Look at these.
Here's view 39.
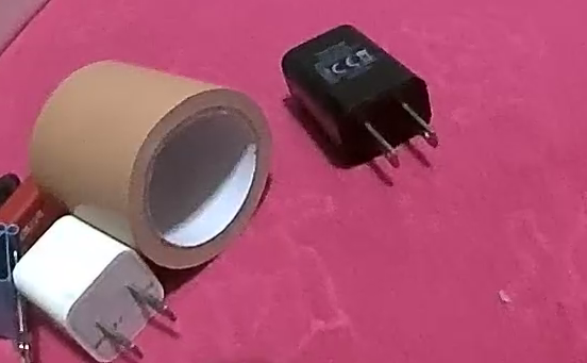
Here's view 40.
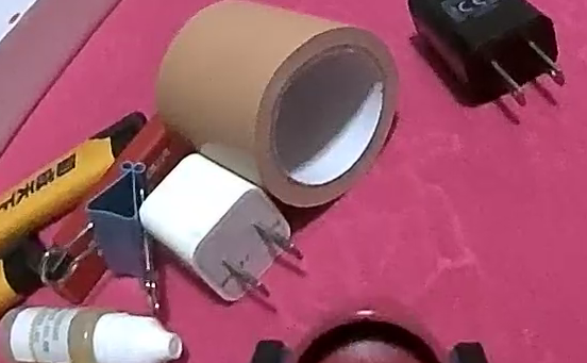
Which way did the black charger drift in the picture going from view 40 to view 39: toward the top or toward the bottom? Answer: toward the bottom
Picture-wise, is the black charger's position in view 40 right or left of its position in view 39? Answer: right
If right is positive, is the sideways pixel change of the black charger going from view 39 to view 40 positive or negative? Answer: positive
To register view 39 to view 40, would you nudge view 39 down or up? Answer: up
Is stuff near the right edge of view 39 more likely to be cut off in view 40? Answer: yes
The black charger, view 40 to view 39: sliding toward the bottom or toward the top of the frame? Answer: toward the bottom
